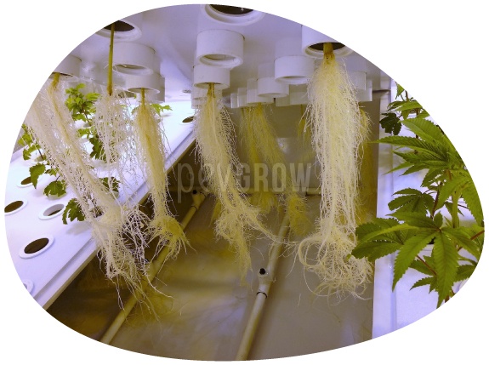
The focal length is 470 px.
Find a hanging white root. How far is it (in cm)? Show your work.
Pixel: (335, 182)
Edges: (332, 49), (338, 296)
Apparent size = √((338 - 332)² + (296 - 49)²) = 247 px
Real size ≈ 35.4 cm
Depth = focal length × real size / apparent size = 470 × 35.4 / 247 = 67.4 cm
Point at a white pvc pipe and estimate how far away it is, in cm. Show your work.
Pixel: (151, 272)
Edges: (104, 342), (202, 192)
Apparent size = √((202 - 104)² + (342 - 192)²) = 179 px
Real size ≈ 36.2 cm
Depth = focal length × real size / apparent size = 470 × 36.2 / 179 = 95.1 cm
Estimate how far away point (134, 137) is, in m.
0.756
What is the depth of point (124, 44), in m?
0.584
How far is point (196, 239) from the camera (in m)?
1.090
